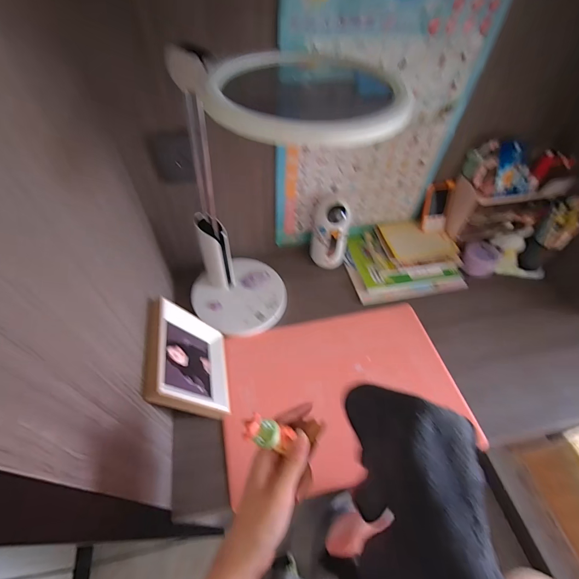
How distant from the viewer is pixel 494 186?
0.700 metres

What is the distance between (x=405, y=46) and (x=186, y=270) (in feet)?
2.081

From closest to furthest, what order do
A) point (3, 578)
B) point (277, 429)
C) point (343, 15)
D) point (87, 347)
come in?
point (277, 429) → point (87, 347) → point (343, 15) → point (3, 578)

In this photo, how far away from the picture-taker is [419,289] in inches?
30.02

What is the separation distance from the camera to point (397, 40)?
0.508 meters

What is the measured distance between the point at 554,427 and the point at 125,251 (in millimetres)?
1100

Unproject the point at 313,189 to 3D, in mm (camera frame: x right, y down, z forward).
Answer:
(54, -228, 712)

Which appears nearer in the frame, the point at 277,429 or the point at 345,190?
the point at 277,429

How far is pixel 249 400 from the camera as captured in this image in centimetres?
59.6

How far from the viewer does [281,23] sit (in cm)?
46.6

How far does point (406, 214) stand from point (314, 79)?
427 millimetres

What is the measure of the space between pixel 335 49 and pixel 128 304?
0.514 meters

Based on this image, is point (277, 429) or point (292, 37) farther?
point (292, 37)

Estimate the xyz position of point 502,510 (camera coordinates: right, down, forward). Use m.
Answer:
(0.730, 0.760, 1.062)

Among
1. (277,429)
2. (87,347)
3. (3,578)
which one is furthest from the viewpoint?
(3,578)

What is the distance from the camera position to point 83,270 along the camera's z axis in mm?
325

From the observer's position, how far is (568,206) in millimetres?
683

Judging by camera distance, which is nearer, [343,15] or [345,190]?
[343,15]

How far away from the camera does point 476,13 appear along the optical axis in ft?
1.657

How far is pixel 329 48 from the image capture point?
19.82 inches

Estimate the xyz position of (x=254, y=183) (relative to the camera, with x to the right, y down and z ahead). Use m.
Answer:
(-0.076, -0.227, 0.671)

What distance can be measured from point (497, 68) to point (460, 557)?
0.901m

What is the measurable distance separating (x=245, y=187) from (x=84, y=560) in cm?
121.6
